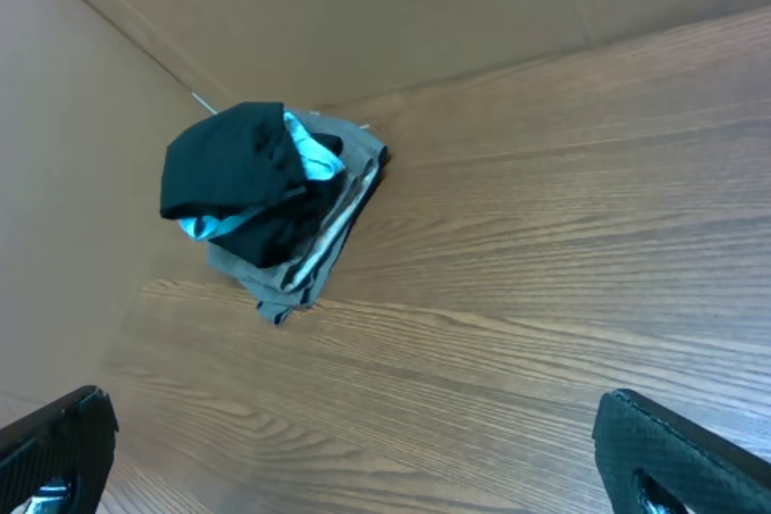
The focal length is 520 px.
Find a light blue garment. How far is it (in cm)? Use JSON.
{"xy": [321, 164], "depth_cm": 68.9}
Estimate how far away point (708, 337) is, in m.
0.405
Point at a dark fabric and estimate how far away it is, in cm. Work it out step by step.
Pixel: (233, 162)
Endpoints: (163, 177), (294, 145)
Size in the image = √((294 - 163)² + (177 - 145)²) = 135 px
Actual size ≈ 17.7 cm
Depth = focal length × actual size / size in the image = 520 × 17.7 / 135 = 68.2 cm
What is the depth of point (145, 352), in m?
0.879
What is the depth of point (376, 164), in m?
0.735
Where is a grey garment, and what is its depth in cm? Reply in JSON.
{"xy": [286, 284], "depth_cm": 69.0}
